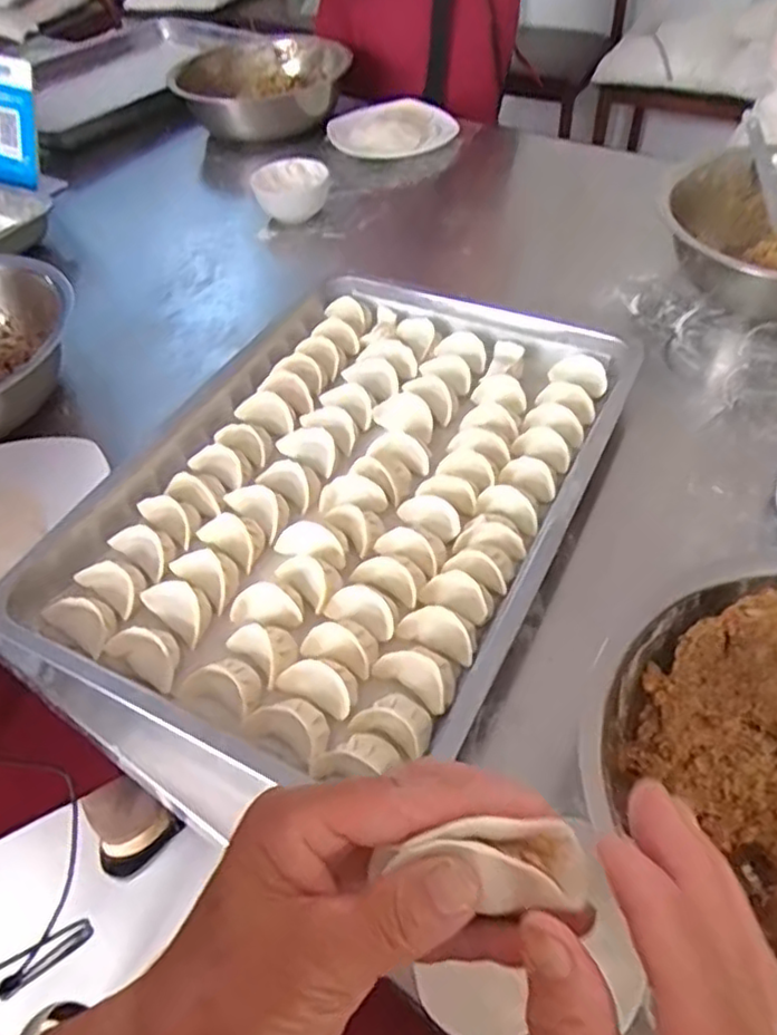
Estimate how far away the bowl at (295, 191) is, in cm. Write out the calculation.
Opposite edges: (251, 188), (329, 188)
Actual span ≈ 10.5 cm
Apparent span = 329 − 251 = 78 px
Focal length ≈ 710 px
Distance from the camera = focal length × actual span ÷ apparent span = 710 × 10.5 ÷ 78 = 95.6 cm
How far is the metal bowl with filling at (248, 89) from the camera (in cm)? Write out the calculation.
Opposite edges: (168, 86), (352, 60)
Actual span ≈ 30.0 cm
Apparent span = √((352 − 168)² + (86 − 60)²) = 186 px
Distance from the camera = focal length × actual span ÷ apparent span = 710 × 30.0 ÷ 186 = 114.5 cm
